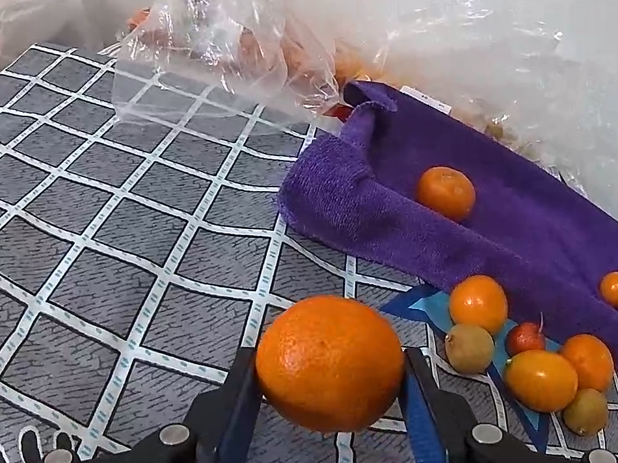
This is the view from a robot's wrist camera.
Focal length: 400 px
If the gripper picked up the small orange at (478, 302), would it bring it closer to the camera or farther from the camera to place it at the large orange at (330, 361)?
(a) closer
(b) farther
(a)
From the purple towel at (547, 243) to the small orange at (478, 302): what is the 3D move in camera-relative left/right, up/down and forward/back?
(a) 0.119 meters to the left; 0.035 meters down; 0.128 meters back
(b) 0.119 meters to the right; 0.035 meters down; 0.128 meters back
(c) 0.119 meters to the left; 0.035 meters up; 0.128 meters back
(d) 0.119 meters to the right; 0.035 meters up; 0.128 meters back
(a)
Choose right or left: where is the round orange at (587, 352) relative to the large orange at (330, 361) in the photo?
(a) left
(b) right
(b)
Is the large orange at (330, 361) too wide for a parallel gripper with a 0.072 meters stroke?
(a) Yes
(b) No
(b)
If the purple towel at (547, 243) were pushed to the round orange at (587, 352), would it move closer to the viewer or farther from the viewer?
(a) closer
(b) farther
(a)
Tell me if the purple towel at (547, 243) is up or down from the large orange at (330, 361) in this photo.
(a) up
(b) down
(a)
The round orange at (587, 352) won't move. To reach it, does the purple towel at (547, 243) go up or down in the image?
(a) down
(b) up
(a)
